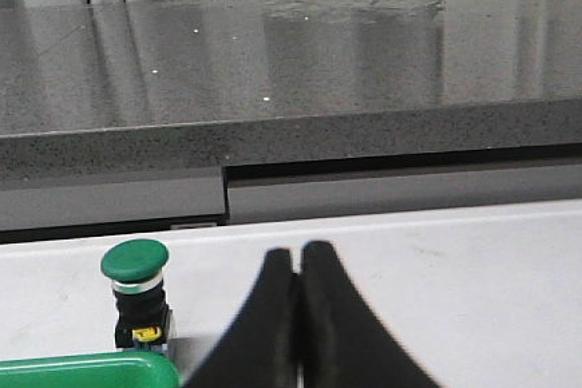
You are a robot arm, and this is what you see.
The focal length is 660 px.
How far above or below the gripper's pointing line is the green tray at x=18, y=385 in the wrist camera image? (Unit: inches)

8.0 inches down

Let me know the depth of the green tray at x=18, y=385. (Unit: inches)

14.6 inches

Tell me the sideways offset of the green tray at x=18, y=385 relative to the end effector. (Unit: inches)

6.2 inches to the left

